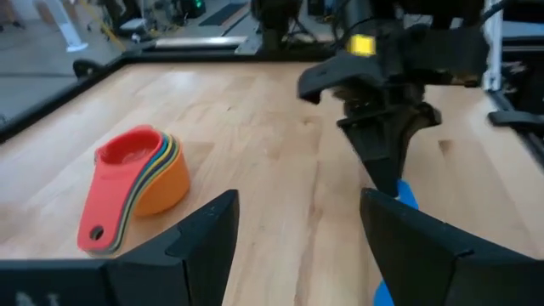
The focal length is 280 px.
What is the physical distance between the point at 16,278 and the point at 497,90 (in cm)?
55.8

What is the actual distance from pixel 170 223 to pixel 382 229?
0.792ft

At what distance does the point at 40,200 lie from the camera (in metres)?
0.319

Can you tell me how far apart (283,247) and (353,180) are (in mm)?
112

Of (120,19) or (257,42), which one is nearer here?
(257,42)

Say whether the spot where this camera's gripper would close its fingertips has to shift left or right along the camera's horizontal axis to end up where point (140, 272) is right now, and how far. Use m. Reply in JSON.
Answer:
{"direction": "left", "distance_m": 0.031}

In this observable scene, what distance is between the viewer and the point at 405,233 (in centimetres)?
7.5

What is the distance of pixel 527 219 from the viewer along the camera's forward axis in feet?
0.822

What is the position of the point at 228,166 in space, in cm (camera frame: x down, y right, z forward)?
(1.3, -5.6, 34.0)

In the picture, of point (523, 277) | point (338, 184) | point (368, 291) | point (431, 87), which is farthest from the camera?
point (431, 87)

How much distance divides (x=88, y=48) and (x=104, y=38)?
0.369 meters

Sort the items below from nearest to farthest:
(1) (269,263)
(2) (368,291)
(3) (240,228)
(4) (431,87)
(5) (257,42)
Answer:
1. (2) (368,291)
2. (1) (269,263)
3. (3) (240,228)
4. (4) (431,87)
5. (5) (257,42)

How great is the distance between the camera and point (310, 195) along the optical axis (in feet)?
0.964

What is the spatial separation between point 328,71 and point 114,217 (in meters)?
0.197

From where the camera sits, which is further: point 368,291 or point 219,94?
point 219,94

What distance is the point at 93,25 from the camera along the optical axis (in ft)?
12.766

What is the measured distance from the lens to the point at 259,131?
1.290 feet

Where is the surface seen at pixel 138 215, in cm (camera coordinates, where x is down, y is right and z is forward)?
(6.1, -13.8, 27.8)

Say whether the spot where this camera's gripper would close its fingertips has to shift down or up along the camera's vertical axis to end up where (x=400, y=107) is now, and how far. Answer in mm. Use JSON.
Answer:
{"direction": "up", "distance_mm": 61}

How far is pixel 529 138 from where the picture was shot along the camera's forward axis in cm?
33.8

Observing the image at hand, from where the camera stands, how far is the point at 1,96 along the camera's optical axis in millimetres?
2595

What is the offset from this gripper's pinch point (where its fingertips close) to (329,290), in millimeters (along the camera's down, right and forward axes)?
(87, 34, 106)

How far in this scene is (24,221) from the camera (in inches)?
11.62

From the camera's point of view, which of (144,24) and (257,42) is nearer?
(257,42)

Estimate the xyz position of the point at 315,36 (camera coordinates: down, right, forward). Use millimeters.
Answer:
(-262, 92, 604)

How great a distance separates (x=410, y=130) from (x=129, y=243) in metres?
0.290

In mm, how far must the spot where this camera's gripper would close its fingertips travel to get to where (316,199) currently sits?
185
